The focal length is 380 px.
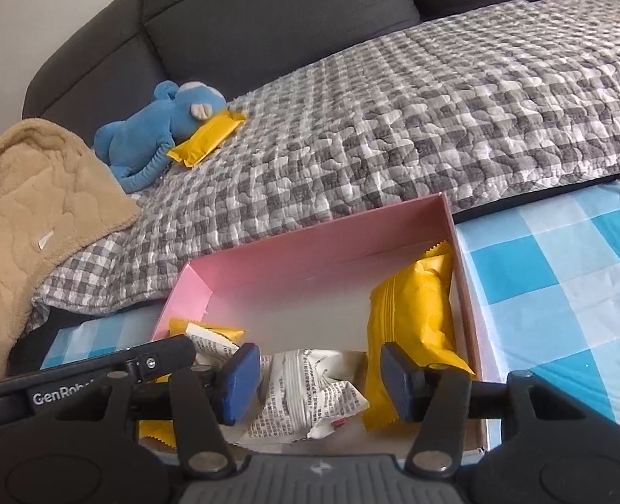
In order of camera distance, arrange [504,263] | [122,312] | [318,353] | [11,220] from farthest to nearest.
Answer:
[11,220]
[122,312]
[504,263]
[318,353]

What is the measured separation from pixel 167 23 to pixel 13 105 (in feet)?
2.665

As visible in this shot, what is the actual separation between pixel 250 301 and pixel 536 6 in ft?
2.374

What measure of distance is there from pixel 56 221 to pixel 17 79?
2.937ft

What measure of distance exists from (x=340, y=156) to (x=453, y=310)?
0.195 metres

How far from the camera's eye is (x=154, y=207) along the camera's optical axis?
499mm

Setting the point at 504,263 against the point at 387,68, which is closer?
the point at 504,263

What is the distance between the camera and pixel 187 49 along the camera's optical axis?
0.736 metres

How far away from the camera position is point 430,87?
355 mm

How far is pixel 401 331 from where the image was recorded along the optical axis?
0.651 ft

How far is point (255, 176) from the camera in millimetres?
400

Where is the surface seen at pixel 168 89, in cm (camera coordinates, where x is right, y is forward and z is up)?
(-27.7, 65.6, 31.8)

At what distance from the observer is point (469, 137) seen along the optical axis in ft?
0.991

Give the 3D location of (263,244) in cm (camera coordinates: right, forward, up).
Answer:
(-4.1, 33.6, 0.7)

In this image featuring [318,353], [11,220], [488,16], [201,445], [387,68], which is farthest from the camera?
[11,220]

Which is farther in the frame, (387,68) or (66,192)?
(66,192)

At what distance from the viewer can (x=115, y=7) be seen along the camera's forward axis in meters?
0.772

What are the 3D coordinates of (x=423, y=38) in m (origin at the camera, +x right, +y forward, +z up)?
(0.186, 0.542, 0.358)

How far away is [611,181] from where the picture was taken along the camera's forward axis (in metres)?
0.265

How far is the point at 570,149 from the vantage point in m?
0.269

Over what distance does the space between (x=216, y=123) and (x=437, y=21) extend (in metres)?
0.459

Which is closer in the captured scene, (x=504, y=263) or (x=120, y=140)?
(x=504, y=263)

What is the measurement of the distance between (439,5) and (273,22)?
35.0cm
